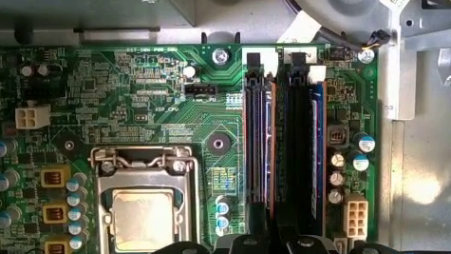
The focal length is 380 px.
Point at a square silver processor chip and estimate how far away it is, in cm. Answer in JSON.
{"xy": [141, 227], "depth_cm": 18.7}
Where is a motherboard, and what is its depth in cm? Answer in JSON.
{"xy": [86, 158], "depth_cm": 18.8}
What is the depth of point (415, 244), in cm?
21.2
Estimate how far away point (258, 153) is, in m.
0.162
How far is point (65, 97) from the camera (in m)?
0.185
